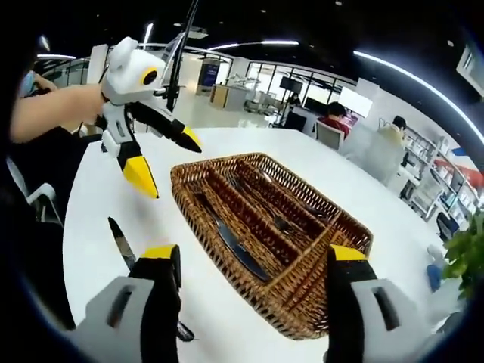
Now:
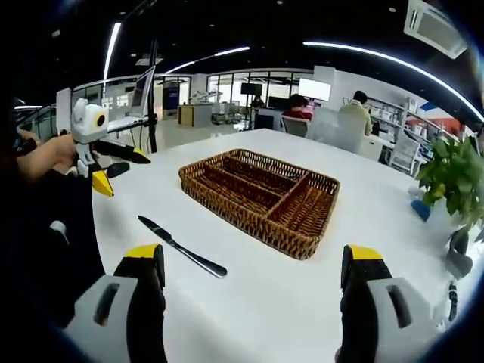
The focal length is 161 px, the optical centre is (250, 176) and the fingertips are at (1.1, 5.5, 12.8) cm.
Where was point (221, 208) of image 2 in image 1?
[212, 244]
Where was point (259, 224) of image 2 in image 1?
[256, 294]
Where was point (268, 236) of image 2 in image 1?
[263, 308]
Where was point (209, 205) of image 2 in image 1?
[197, 231]
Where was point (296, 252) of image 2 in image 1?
[291, 336]
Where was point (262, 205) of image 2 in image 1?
[270, 251]
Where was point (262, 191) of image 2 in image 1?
[275, 235]
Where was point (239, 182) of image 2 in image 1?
[247, 209]
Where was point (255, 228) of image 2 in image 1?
[249, 293]
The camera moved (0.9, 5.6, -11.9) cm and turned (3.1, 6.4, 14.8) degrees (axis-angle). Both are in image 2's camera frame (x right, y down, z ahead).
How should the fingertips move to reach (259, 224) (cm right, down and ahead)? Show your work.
Same point in image 1: (256, 294)
Lens distortion: too large to triangulate
Estimated depth ≈ 25.4 cm
Right of the camera ≈ 1.5 cm
Down from the camera ≈ 7.8 cm
Offset = (right, down, depth) − fingertips = (1.5, 7.8, 25.4) − (1.1, 5.5, 12.8) = (0.4, 2.3, 12.6) cm
Between the fingers? no
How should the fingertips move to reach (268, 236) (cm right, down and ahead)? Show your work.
Same point in image 1: (263, 308)
Lens distortion: too large to triangulate
Estimated depth ≈ 25.4 cm
Right of the camera ≈ 3.0 cm
Down from the camera ≈ 10.0 cm
Offset = (right, down, depth) − fingertips = (3.0, 10.0, 25.4) − (1.1, 5.5, 12.8) = (1.9, 4.5, 12.6) cm
Between the fingers? no
